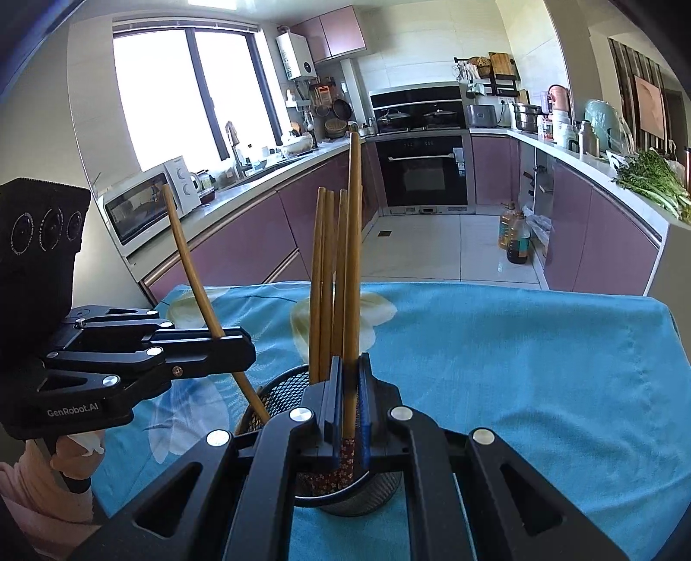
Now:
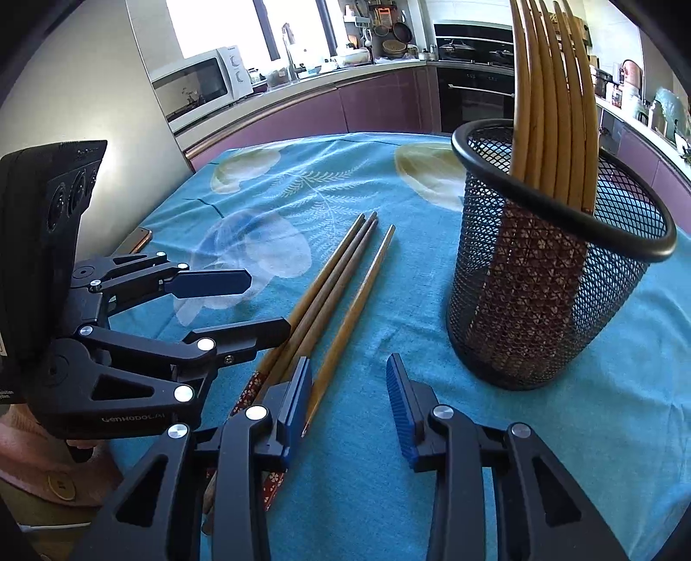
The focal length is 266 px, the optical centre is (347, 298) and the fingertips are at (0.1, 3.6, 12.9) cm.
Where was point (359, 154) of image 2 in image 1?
[266, 314]
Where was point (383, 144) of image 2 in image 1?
[284, 301]
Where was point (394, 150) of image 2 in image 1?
[291, 309]
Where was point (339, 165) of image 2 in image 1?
[251, 327]
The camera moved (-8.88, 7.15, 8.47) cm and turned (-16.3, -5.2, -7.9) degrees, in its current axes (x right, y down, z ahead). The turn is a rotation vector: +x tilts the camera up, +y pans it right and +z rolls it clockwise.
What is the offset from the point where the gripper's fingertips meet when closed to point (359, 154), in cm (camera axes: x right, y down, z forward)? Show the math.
In image 1: (266, 314)
Lens distortion: too large to triangulate
Estimated depth ≈ 27.2 cm
Right of the camera ≈ 1.4 cm
Down from the camera ≈ -16.5 cm
From the fingertips = (right, down, depth) - fingertips = (1.4, -16.5, 27.2) - (0.1, 3.6, 12.9) = (1.3, -20.1, 14.3) cm
Between the fingers? no
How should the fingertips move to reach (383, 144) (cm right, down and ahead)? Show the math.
In image 1: (284, 301)
Lens distortion: too large to triangulate
Estimated depth ≈ 27.1 cm
Right of the camera ≈ 4.2 cm
Down from the camera ≈ -18.0 cm
From the fingertips = (right, down, depth) - fingertips = (4.2, -18.0, 27.1) - (0.1, 3.6, 12.9) = (4.1, -21.6, 14.2) cm
Between the fingers? no
